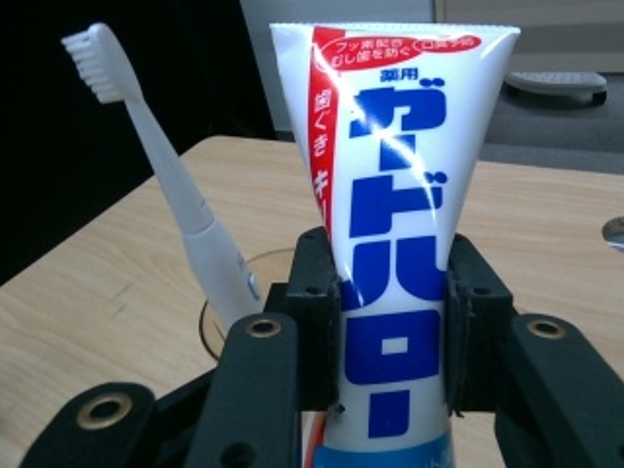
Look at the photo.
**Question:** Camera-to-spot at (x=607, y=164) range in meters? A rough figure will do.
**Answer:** 1.24 meters

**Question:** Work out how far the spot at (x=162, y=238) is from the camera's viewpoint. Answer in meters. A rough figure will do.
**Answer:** 0.46 meters

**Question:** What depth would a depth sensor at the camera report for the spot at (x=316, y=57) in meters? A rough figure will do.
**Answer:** 0.09 meters

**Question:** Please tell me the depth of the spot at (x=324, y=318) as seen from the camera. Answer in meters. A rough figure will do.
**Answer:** 0.07 meters

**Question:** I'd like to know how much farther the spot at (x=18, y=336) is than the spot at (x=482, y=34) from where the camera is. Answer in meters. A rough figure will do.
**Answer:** 0.31 meters

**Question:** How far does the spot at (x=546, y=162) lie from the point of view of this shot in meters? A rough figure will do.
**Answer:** 1.31 meters

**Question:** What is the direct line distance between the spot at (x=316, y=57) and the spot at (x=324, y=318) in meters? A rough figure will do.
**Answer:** 0.05 meters

